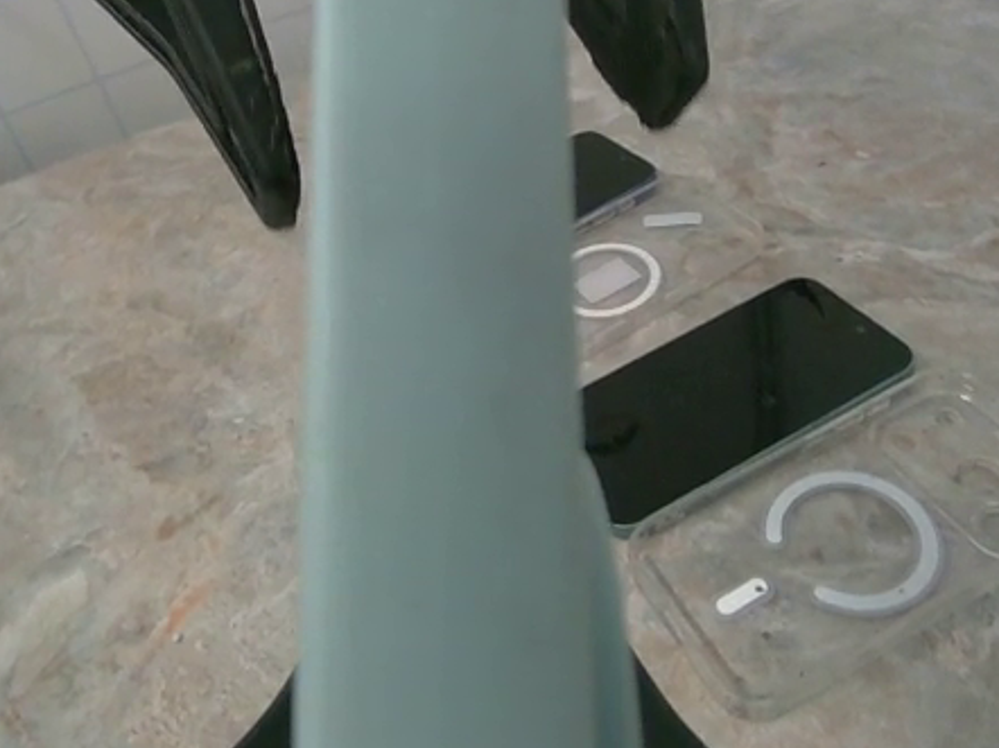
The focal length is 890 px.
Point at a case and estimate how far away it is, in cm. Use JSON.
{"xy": [787, 572], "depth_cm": 30.5}
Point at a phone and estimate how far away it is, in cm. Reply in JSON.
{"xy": [792, 358], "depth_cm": 36.6}
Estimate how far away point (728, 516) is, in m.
0.33
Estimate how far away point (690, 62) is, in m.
0.11
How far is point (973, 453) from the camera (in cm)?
32.5
